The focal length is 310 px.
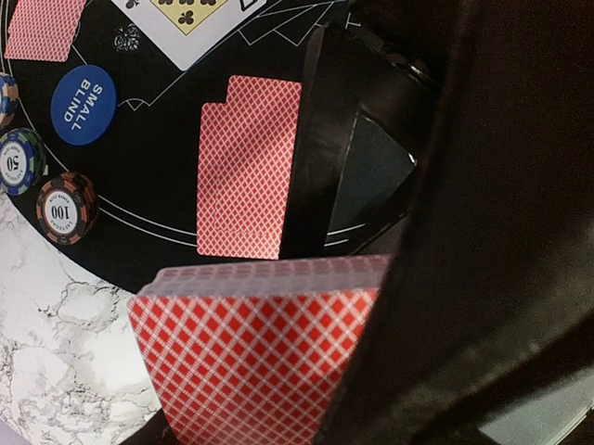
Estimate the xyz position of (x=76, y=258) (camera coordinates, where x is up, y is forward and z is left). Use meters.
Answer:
(-0.020, 0.172, 0.152)

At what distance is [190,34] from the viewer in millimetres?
144

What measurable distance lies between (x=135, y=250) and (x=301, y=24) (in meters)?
0.166

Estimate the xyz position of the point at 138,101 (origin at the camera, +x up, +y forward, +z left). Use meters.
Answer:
(0.072, 0.151, 0.093)

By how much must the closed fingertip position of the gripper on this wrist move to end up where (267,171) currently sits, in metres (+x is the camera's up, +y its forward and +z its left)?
(0.085, 0.079, 0.020)

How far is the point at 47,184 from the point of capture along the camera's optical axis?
0.459 ft

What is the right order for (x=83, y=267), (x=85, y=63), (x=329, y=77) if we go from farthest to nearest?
(x=83, y=267) > (x=85, y=63) > (x=329, y=77)

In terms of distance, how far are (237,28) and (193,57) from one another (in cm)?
2.9

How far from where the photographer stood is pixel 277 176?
0.173 meters

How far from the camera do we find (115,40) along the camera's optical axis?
0.452ft

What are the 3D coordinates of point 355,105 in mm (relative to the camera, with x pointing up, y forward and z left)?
(30, 71, -13)

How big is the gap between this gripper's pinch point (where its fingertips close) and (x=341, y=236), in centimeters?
10.9

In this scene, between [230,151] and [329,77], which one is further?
[230,151]

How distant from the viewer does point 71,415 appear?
0.215m

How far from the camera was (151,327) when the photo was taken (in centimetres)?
5.1

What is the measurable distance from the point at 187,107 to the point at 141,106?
0.093 ft

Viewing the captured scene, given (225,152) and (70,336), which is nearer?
(225,152)

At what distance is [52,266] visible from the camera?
0.173 metres

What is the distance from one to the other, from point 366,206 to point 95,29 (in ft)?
0.660

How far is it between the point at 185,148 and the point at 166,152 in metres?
0.011

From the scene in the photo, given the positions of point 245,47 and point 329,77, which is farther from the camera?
point 245,47

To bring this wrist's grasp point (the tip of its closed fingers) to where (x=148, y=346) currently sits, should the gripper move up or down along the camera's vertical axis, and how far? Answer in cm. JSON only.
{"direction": "up", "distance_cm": 3.0}

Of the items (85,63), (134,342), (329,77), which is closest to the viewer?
(329,77)

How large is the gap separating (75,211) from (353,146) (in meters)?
0.165

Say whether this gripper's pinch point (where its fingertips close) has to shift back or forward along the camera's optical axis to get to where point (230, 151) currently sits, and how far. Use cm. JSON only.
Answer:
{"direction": "forward", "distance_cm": 7.3}

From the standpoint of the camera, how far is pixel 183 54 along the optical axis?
0.482 feet

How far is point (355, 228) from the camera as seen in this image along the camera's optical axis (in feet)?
0.617
